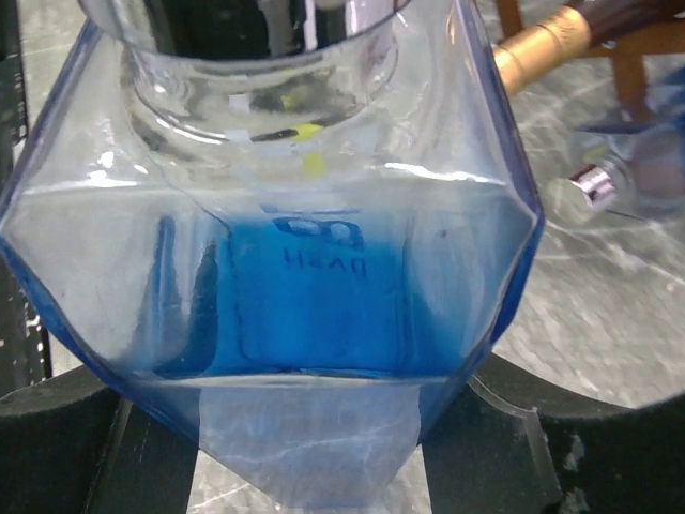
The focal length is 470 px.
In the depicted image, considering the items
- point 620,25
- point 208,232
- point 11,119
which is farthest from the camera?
point 11,119

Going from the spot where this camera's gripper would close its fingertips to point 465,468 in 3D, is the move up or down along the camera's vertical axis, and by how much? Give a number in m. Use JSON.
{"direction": "down", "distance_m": 0.022}

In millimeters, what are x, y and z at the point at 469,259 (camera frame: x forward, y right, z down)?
(61, 17, 0)

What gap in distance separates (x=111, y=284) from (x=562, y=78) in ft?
1.507

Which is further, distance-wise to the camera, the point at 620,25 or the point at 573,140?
the point at 573,140

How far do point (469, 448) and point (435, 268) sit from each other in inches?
1.74

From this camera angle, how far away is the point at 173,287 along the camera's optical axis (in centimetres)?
6.2

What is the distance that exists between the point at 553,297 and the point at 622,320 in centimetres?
5.0

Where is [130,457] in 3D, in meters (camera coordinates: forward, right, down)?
(0.083, -0.039, 0.037)

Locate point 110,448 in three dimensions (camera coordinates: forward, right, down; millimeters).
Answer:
(76, -39, 32)

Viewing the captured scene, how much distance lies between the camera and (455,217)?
0.192 ft

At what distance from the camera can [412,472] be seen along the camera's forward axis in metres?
0.301

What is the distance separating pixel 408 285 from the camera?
6.2cm

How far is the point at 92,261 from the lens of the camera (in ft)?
0.195

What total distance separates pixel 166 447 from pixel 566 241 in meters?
0.341

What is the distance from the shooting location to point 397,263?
0.061 meters

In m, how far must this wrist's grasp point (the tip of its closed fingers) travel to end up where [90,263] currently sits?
0.094

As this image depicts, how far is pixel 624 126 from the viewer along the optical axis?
0.960 feet

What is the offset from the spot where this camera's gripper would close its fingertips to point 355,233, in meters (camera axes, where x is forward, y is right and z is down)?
(-0.091, 0.011, -0.021)

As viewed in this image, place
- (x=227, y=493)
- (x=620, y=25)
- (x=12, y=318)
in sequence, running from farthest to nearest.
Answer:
(x=12, y=318)
(x=227, y=493)
(x=620, y=25)

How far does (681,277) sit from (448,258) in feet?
1.239

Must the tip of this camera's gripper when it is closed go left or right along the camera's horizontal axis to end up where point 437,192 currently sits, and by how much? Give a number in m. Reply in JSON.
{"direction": "right", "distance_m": 0.021}

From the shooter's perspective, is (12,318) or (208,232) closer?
(208,232)

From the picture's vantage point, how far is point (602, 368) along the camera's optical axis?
0.327 m

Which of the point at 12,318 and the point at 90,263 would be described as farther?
the point at 12,318

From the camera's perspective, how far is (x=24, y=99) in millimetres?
415

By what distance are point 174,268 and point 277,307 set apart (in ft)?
0.048
